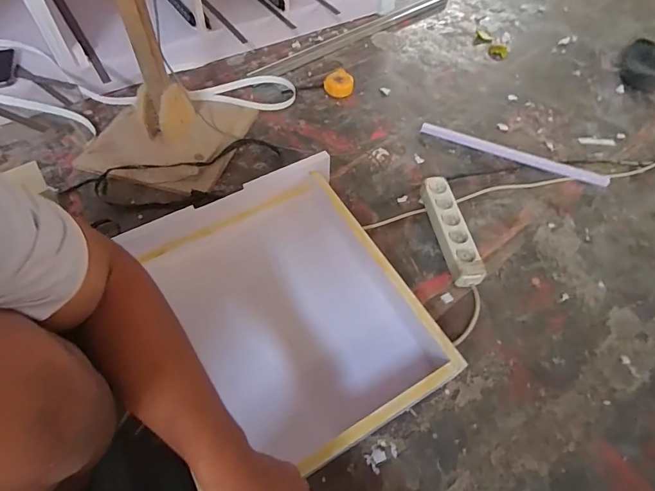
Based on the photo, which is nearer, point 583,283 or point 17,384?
point 17,384

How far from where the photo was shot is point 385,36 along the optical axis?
51.85 inches

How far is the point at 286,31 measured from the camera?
4.104 ft

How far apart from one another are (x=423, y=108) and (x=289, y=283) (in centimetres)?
65.8

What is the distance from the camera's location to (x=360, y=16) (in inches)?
53.40

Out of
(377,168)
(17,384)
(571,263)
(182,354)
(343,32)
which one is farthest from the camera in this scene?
(343,32)

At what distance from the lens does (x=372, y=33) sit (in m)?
1.306

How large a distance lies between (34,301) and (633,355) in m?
0.882

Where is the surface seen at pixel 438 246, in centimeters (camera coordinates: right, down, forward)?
(23.3, 0.2, 83.6)

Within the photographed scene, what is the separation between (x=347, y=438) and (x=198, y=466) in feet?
0.778

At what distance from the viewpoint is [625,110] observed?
1124 mm

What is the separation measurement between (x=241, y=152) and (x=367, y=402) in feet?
2.126

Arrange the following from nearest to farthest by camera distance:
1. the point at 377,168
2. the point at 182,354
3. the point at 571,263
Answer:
the point at 182,354 → the point at 571,263 → the point at 377,168

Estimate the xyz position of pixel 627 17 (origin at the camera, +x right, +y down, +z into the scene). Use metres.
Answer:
(1.087, -0.829, 1.440)

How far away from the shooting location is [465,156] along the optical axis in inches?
39.01

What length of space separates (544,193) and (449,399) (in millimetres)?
550

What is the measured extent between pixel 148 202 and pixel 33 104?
1.410 feet

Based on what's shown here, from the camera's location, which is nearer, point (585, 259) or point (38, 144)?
point (585, 259)

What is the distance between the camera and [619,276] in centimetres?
81.2

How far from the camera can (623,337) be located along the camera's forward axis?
0.730m

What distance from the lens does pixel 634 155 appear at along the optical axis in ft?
3.313

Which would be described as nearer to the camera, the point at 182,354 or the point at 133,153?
the point at 182,354

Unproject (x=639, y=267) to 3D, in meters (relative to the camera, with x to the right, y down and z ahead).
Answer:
(0.652, 0.046, 0.831)
